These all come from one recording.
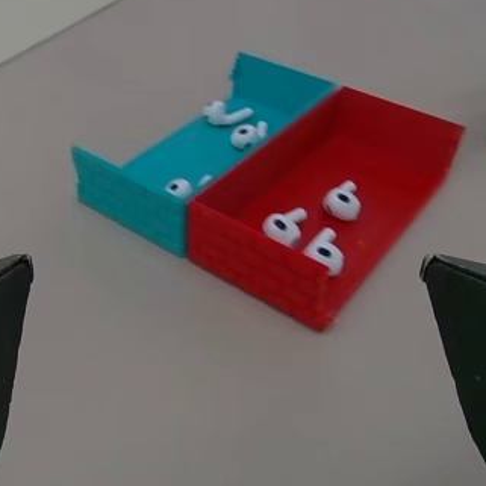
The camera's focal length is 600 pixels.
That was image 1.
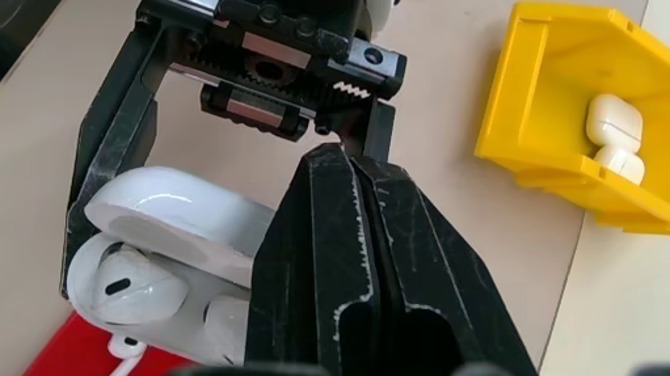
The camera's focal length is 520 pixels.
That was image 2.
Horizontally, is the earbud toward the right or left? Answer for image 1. right
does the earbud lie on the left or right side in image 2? left
